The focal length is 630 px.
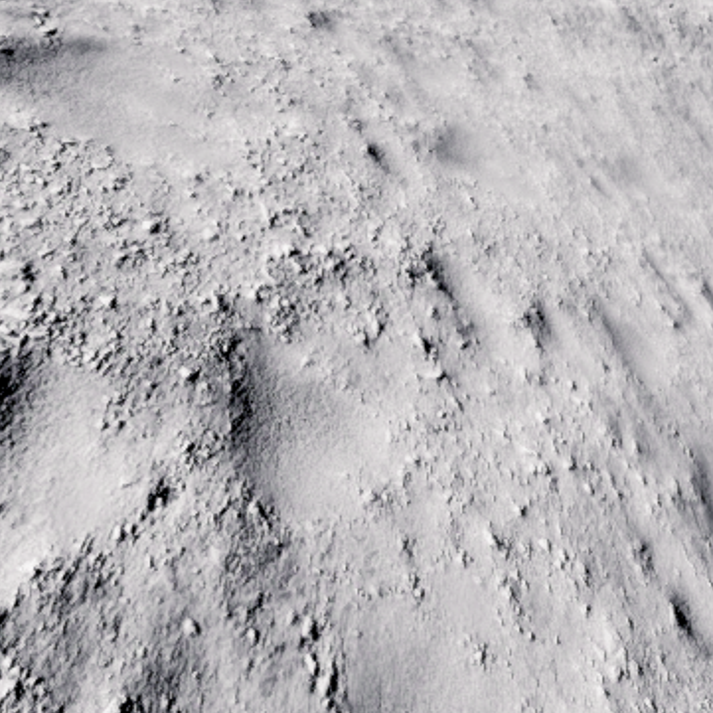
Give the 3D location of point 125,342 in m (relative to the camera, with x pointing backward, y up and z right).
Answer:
(-3.03, 0.08, -1.08)

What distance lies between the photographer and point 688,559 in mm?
4464

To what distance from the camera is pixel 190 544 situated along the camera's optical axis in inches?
104

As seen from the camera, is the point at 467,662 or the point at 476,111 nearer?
the point at 467,662

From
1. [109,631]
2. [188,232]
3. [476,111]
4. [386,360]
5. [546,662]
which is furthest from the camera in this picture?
[476,111]

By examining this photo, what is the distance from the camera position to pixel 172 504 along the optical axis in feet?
8.85

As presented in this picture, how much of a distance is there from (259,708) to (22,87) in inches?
137

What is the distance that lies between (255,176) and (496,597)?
305 cm

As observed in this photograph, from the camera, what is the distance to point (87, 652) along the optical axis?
2248 millimetres

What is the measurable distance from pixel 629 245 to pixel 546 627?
5.57m

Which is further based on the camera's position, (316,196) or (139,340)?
(316,196)

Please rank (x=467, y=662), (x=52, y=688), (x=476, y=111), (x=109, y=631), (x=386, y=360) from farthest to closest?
1. (x=476, y=111)
2. (x=386, y=360)
3. (x=467, y=662)
4. (x=109, y=631)
5. (x=52, y=688)

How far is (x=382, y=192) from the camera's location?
17.0 ft

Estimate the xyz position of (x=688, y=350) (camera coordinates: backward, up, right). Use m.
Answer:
(-6.73, 0.08, 3.60)

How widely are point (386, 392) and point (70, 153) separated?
7.41 ft

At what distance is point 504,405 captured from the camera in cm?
433

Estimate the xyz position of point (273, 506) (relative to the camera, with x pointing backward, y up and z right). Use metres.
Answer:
(-2.94, -0.67, -0.37)

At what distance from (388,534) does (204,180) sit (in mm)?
2453

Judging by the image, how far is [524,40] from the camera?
419 inches

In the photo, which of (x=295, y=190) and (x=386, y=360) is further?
(x=295, y=190)

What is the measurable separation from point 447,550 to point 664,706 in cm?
152

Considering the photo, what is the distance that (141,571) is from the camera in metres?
2.49

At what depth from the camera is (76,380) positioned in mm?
2788
